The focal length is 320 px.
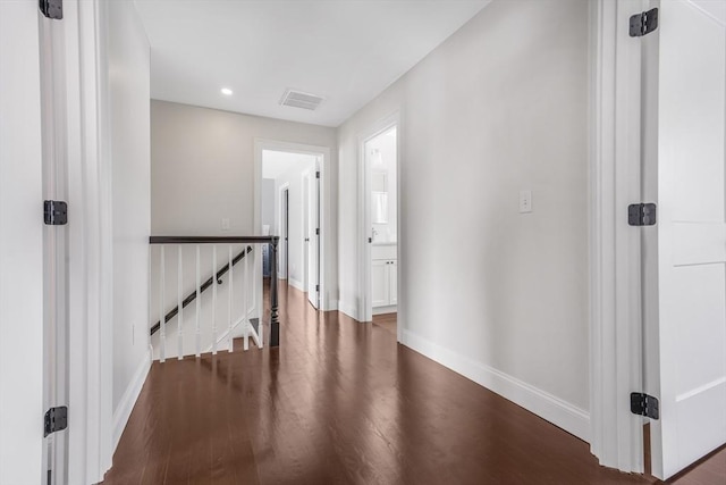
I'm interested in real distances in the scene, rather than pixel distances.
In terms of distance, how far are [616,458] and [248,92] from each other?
3.81 metres

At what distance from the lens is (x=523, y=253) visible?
186 cm

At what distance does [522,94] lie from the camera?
185 cm

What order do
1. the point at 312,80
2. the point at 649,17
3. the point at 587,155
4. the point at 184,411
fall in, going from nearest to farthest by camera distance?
the point at 649,17 → the point at 587,155 → the point at 184,411 → the point at 312,80

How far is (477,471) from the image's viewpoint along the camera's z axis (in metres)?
1.33

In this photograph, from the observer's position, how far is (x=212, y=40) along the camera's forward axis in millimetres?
2420

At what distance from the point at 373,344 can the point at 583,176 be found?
211 centimetres

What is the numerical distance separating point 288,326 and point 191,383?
1.44m

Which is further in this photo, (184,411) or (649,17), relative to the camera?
(184,411)

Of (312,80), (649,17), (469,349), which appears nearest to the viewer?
(649,17)

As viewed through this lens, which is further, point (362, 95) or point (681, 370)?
point (362, 95)

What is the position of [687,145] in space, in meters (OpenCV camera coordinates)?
(1.37, -0.41, 1.36)

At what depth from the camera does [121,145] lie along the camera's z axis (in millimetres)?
1721

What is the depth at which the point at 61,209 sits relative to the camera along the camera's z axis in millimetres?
1185

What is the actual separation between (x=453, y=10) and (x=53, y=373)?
9.16ft

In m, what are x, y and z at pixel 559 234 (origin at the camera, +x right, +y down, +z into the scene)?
(1.01, -0.04, 1.66)

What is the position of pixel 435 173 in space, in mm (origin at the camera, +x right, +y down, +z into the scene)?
(573, -550, 2570)

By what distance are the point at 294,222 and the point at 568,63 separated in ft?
18.6

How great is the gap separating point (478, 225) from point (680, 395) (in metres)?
1.24

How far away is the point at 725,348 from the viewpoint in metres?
1.53

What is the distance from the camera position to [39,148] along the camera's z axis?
1.05 meters

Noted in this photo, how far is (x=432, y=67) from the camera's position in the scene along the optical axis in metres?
2.58

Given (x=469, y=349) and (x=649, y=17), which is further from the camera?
(x=469, y=349)
